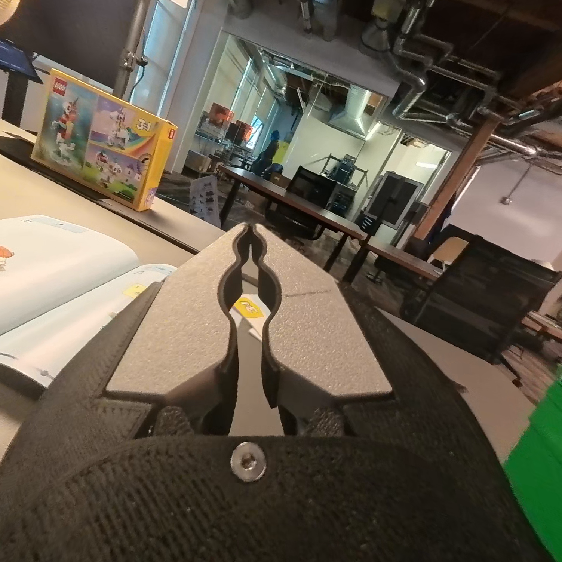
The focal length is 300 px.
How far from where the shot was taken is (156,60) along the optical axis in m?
4.042

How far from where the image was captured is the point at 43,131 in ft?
1.339

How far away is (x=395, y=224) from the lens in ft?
6.391

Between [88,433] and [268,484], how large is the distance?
0.036m

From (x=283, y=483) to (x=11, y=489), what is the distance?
0.046 metres

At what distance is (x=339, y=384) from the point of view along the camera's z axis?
0.070 meters

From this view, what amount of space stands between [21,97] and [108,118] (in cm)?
164.8

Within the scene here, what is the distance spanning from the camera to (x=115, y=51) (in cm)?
161.8

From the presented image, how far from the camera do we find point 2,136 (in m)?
0.460

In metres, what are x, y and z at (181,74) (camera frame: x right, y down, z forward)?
(-1.647, -3.405, 4.498)

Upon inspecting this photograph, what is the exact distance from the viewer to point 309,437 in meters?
0.058

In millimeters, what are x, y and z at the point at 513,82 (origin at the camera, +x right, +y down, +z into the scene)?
(2829, -2467, 3790)

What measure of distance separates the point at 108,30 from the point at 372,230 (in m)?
1.988

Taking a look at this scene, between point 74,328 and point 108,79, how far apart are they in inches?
86.11

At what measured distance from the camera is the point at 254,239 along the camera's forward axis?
0.401 feet

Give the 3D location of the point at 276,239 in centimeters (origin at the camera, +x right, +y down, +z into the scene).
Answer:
(-0.3, -1.7, 11.8)

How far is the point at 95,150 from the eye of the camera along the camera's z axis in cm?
41.1
